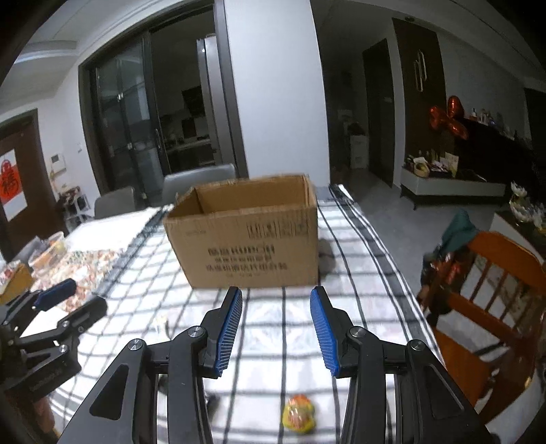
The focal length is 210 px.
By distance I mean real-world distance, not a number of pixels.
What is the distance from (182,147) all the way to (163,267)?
340.0 cm

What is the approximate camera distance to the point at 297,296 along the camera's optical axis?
334 mm

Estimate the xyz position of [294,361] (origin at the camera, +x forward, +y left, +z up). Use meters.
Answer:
(0.237, -0.023, -0.163)

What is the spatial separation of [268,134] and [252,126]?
0.411ft

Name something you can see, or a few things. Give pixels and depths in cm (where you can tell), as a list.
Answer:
- orange wooden chair (480, 309)
- round yellow-orange candy (299, 414): 16.3 cm

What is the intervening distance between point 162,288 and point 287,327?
0.878 ft

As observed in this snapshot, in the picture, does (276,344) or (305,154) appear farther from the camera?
(305,154)

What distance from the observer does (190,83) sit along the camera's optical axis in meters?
2.678

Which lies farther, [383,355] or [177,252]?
[177,252]

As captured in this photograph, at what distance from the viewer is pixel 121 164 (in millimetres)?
1519

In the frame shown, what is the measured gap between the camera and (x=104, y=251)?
0.547 m

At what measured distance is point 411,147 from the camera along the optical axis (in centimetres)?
193.3

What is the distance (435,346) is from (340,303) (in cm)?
17.0

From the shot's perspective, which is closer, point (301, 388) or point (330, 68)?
point (301, 388)

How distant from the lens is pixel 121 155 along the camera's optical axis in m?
1.471

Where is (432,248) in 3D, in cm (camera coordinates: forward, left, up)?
(141.5, -131.3, -10.6)

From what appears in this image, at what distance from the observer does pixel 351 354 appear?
6.8 centimetres

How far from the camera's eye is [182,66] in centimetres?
247.5
